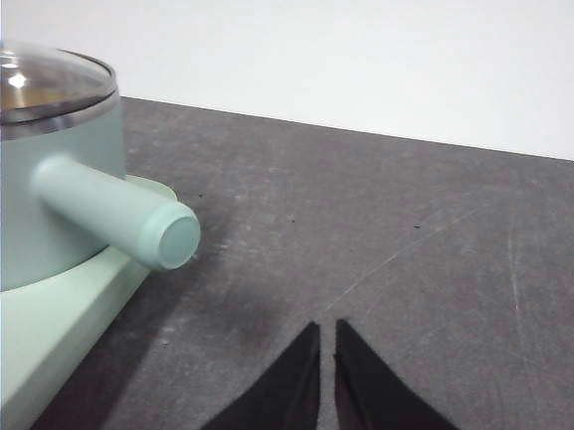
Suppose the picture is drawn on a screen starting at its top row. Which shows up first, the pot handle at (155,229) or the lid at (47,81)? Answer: The lid.
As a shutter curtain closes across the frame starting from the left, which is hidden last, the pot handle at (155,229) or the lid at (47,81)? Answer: The pot handle.
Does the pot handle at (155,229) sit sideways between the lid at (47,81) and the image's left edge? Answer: No.
